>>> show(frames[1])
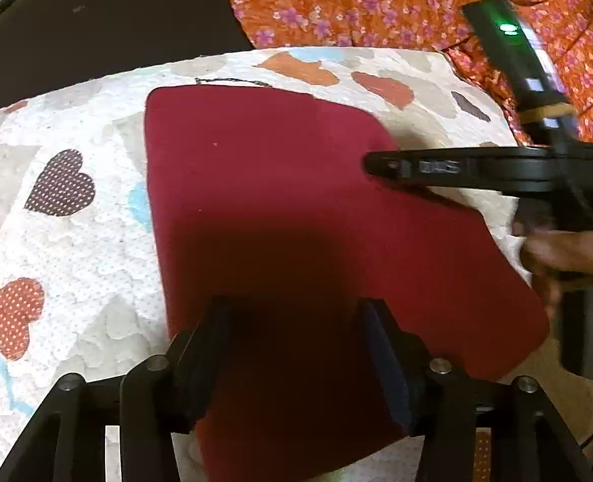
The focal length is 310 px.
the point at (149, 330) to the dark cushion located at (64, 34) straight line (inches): 15.8
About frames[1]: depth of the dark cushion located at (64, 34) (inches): 10.0
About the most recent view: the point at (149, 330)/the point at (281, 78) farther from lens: point at (281, 78)
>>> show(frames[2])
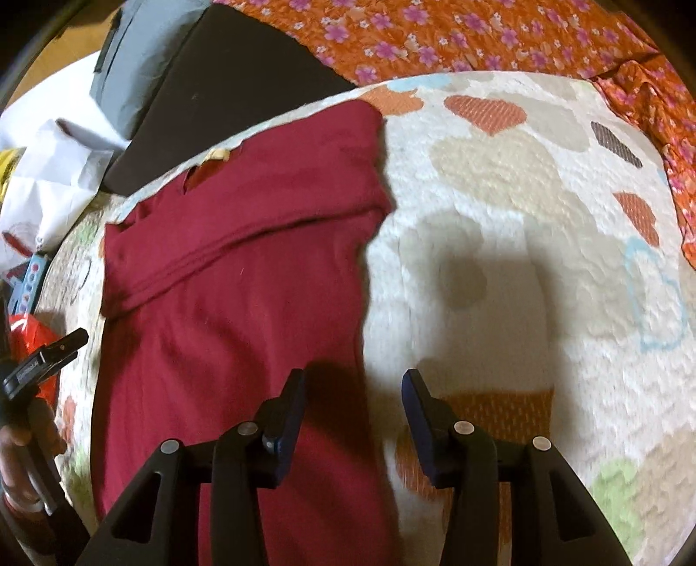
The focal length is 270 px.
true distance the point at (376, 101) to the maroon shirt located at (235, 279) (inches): 10.9
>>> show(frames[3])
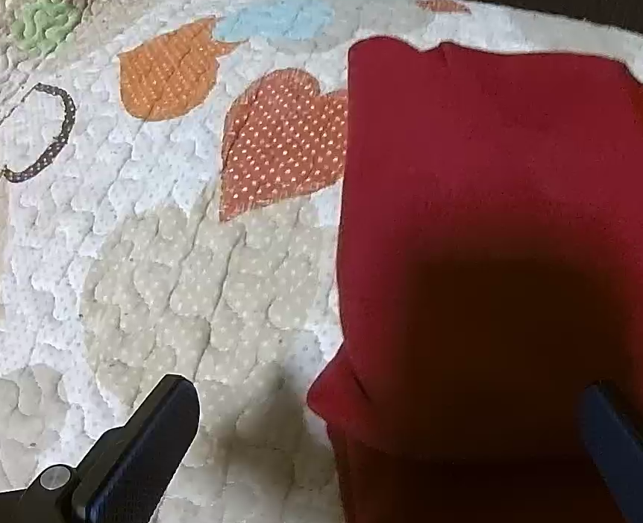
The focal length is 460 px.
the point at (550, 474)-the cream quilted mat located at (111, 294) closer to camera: point at (550, 474)
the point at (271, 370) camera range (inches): 6.6
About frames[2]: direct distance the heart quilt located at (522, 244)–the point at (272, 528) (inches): 9.3
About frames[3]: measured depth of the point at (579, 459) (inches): 4.7
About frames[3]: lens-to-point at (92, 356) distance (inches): 7.0
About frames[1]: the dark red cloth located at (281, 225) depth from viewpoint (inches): 6.3
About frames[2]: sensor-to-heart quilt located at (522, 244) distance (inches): 6.0
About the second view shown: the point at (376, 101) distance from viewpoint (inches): 10.5
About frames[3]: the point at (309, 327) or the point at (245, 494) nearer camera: point at (245, 494)
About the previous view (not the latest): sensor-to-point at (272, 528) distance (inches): 4.3
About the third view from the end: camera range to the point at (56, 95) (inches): 11.0
